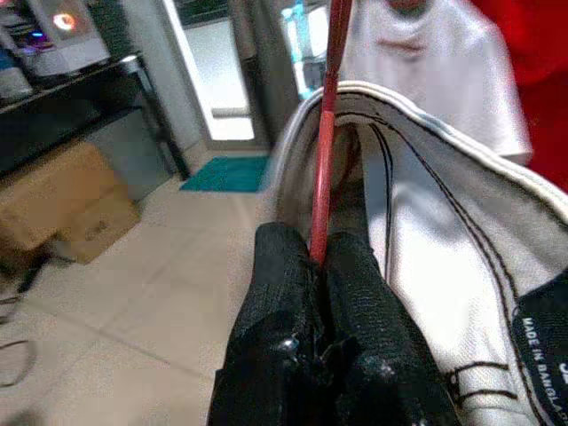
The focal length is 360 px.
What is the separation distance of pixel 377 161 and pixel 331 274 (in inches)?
3.03

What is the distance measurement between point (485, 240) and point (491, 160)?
0.026 metres

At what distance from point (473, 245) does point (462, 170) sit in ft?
0.080

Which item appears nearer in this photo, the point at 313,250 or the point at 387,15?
the point at 313,250

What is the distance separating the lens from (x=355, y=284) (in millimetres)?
68

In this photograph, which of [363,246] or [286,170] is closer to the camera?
[363,246]

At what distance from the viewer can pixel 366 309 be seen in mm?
62

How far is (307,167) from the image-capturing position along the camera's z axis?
0.118m

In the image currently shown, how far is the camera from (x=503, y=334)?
9.8 cm

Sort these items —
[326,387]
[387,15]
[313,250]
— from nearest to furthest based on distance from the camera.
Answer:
[326,387] < [313,250] < [387,15]

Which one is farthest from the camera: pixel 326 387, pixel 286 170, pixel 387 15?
pixel 387 15

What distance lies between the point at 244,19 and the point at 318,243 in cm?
147.8

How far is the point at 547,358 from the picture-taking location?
87 millimetres

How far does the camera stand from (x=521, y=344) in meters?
0.093

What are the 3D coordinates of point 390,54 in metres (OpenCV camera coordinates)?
(0.172, -0.252, 0.590)

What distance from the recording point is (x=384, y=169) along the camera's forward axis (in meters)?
0.136

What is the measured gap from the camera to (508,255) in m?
0.099

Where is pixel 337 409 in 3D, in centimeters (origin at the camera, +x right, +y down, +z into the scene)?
(0.9, 3.4, 6.0)

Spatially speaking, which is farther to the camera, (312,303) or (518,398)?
(518,398)

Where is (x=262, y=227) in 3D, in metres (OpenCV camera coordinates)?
(-0.006, 0.005, 0.092)

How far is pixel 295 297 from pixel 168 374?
1.005 m

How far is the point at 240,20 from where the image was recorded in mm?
1365
